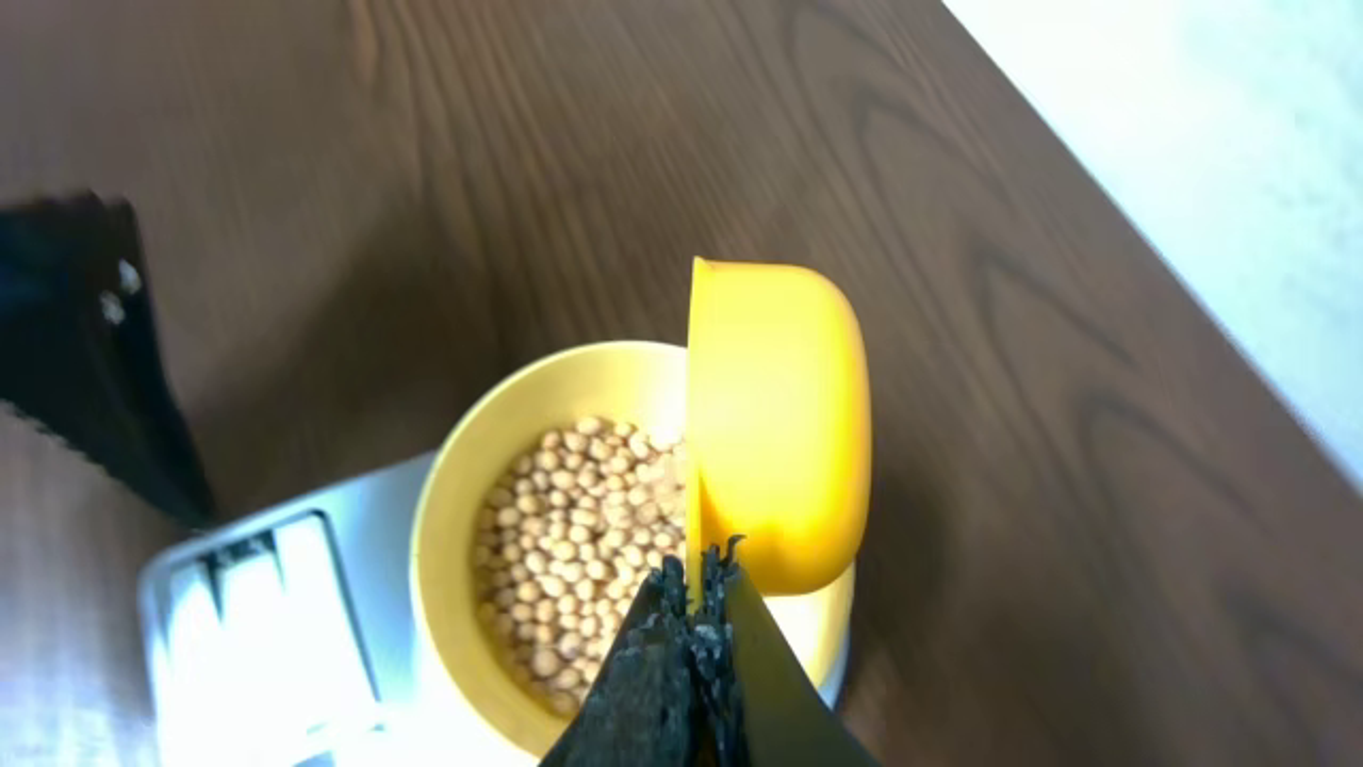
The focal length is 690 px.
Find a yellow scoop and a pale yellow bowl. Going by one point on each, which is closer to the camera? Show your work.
Yellow scoop: at (778, 390), depth ≈ 11.1 cm
Pale yellow bowl: at (618, 380), depth ≈ 21.9 cm
Depths: 11.1 < 21.9
Closer: yellow scoop
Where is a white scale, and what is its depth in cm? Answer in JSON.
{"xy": [301, 680], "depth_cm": 21.4}
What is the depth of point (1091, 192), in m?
0.387
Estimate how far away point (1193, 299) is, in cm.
36.6
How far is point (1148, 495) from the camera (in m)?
0.313
